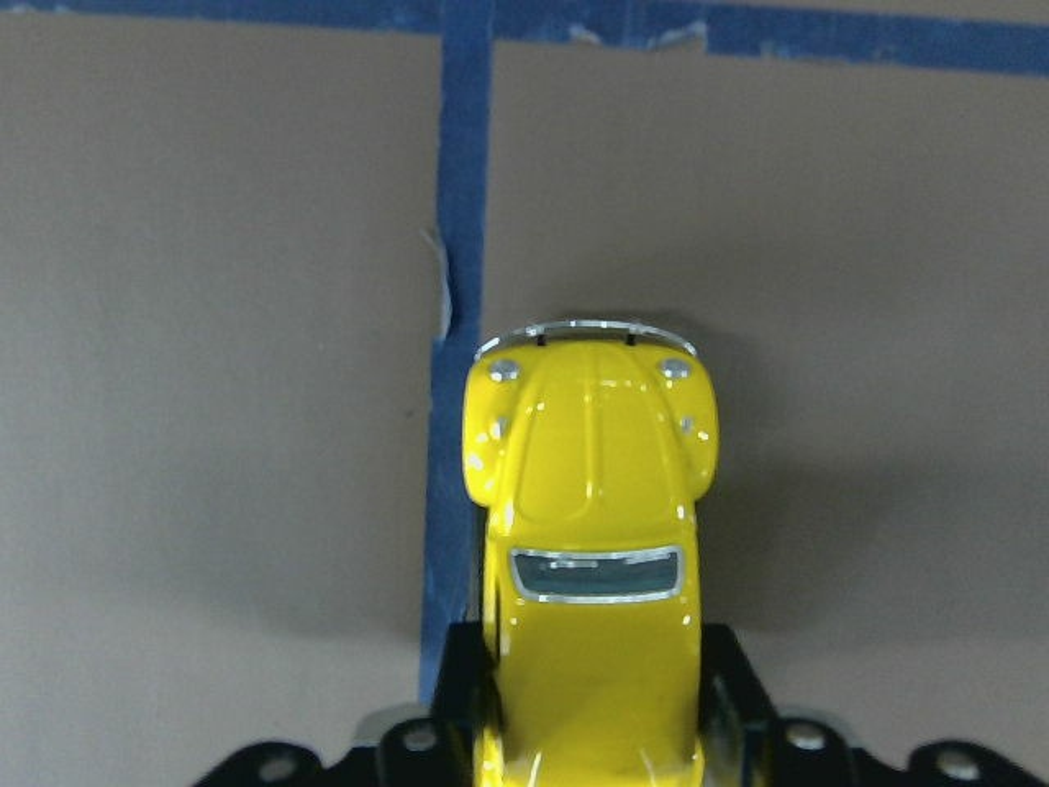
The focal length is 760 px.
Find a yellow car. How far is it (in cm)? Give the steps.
Pixel: (592, 413)
Edge pixels: (484, 553), (697, 553)
Size in the image = 697 - 484 = 213 px
Actual size ≈ 3.7 cm
Distance = focal length * actual size / size in the image = 760 * 3.7 / 213 = 13.2 cm
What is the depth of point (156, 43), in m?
0.15
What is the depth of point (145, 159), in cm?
15.1
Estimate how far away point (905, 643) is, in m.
0.17
